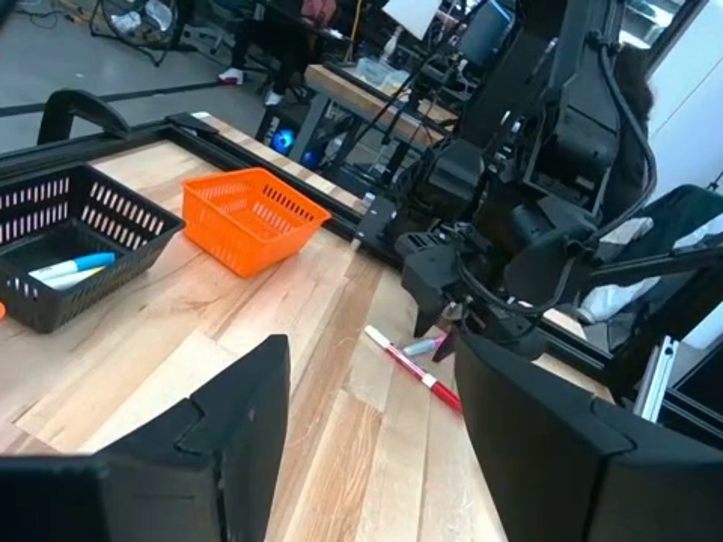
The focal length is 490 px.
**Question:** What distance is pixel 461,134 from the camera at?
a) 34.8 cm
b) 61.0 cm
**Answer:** b

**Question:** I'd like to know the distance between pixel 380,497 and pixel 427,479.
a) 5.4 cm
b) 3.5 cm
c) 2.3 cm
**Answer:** a

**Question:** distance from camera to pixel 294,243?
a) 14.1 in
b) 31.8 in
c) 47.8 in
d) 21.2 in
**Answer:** d

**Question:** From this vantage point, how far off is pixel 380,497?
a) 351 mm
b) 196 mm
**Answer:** a

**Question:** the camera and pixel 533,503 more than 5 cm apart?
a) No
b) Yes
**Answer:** b

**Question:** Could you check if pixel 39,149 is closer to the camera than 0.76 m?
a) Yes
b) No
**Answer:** a

